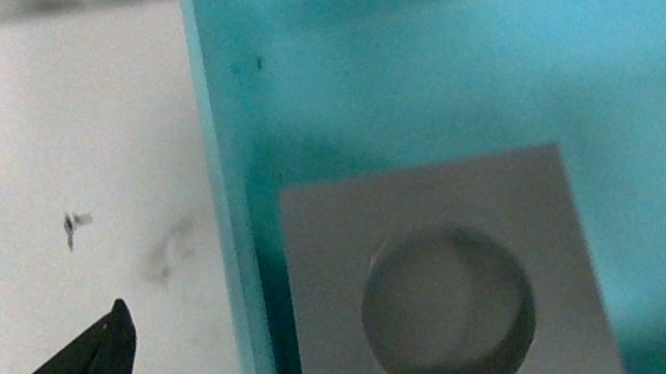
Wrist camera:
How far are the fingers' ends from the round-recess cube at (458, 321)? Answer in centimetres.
~10.8 centimetres
